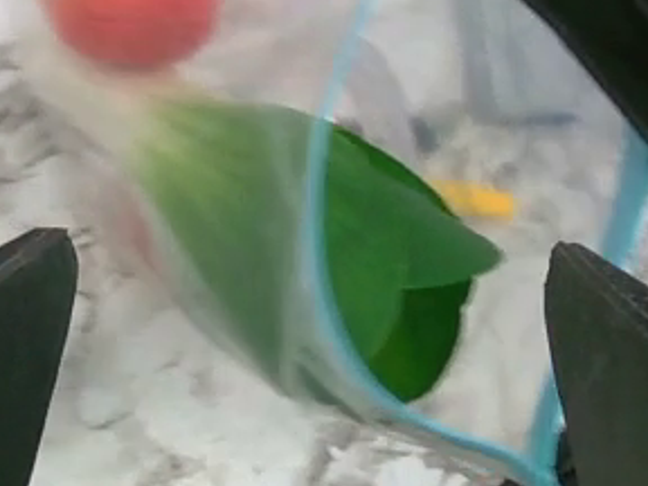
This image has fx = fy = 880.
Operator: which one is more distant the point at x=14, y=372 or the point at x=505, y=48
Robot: the point at x=505, y=48
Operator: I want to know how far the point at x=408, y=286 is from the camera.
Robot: 26.9 cm
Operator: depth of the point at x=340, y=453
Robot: 48.3 cm
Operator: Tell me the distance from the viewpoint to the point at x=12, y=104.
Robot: 42.4 cm
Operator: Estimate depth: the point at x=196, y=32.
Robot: 35.3 cm
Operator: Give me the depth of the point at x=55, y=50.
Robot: 43.7 cm
